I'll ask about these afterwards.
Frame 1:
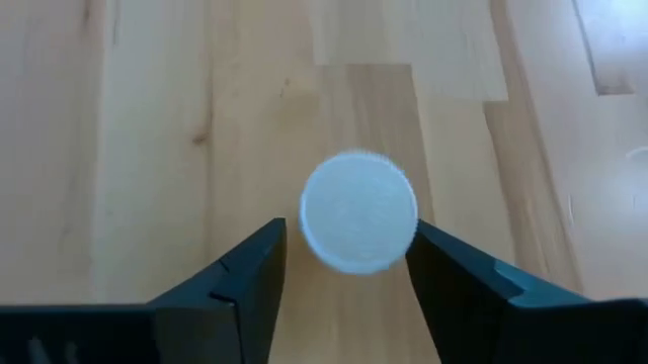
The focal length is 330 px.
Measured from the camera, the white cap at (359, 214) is 7.2 cm away.
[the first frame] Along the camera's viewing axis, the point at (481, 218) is 13.3 cm out.
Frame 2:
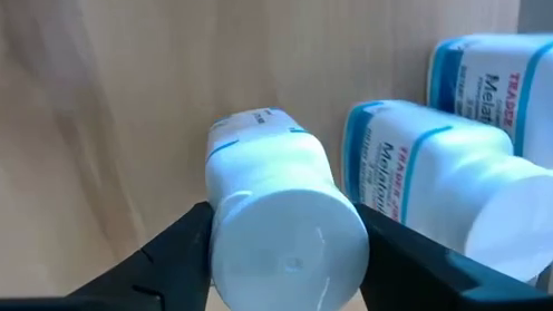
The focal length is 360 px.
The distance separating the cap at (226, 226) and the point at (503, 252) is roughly 8.2 cm.
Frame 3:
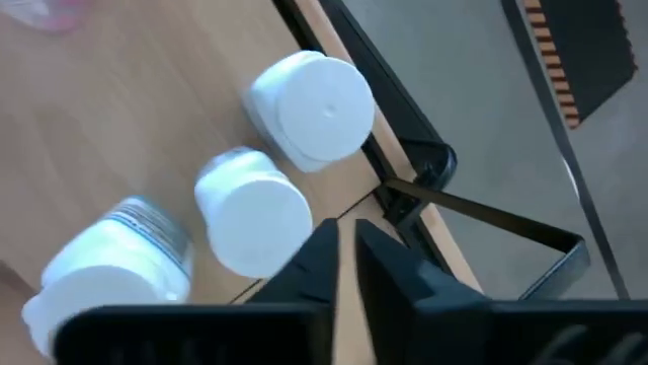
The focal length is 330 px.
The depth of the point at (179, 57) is 18.1 cm.
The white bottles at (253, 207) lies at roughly 12.1 cm from the camera.
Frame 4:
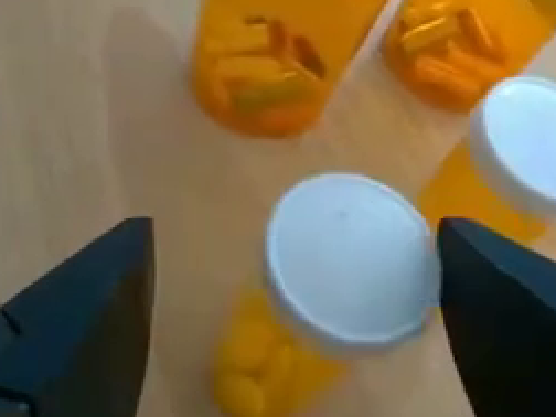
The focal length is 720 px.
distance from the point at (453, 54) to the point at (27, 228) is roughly 11.6 cm
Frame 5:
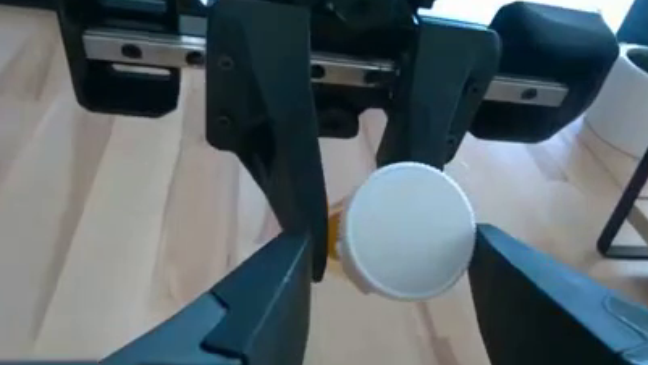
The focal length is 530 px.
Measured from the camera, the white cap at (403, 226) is 9.9 cm away.
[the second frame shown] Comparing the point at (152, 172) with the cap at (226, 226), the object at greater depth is the point at (152, 172).
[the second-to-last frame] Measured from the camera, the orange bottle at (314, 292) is 9.7 cm away.
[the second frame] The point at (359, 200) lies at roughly 17.0 cm from the camera.
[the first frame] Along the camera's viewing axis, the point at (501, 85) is 14.6 cm out.
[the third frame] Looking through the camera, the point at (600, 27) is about 141.0 cm away.
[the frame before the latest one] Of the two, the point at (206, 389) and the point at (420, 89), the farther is the point at (420, 89).
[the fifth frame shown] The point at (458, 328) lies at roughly 28.4 cm from the camera.
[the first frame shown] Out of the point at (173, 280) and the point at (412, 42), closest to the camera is the point at (173, 280).
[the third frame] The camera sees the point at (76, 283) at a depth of 10.9 cm.
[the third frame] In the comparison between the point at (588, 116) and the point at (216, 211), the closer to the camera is the point at (216, 211).
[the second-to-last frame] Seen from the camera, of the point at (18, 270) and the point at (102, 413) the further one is the point at (18, 270).
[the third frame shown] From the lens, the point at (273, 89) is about 12.4 cm away.
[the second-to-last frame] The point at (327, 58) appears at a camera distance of 15.8 cm.
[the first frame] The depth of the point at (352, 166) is 7.3 cm.
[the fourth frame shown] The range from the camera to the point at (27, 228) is 16.0 cm.
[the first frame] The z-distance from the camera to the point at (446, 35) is 15.0 cm.
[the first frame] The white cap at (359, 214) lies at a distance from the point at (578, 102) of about 13.8 cm.
